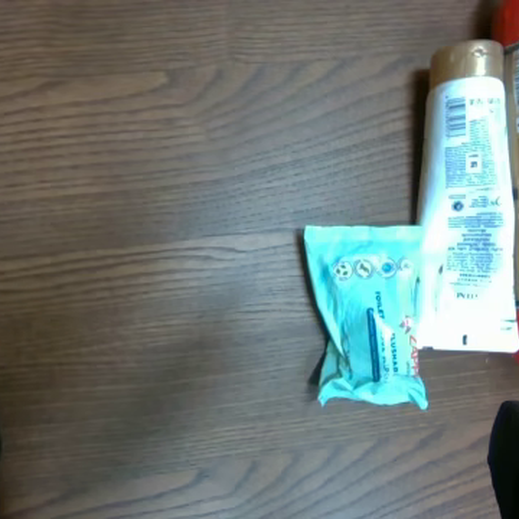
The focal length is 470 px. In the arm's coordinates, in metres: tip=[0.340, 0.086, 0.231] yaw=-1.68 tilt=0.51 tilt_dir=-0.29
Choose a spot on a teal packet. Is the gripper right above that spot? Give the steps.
Teal packet: pixel (365, 258)
Spot straight below the gripper: (200, 322)
Error right in the picture ≈ 0.114 m
Error up in the picture ≈ 0.047 m
Picture right, in the arm's axes = (cos(yaw), sin(yaw)) = (cos(-1.68), sin(-1.68)) = (-0.109, -0.994)
Picture up, in the arm's axes = (-sin(yaw), cos(yaw)) = (0.994, -0.109)
Move = error right × picture right + error up × picture up = 0.114 × (-0.109, -0.994) + 0.047 × (0.994, -0.109) = (0.034, -0.118) m
Target = tip + move = (0.340, 0.086) + (0.034, -0.118) = (0.374, -0.032) m
Distance to move = √(0.034² + (-0.118)²) = 0.123 m
Lined up (within 0.02 m)? 0.123 ≥ 0.02, so no
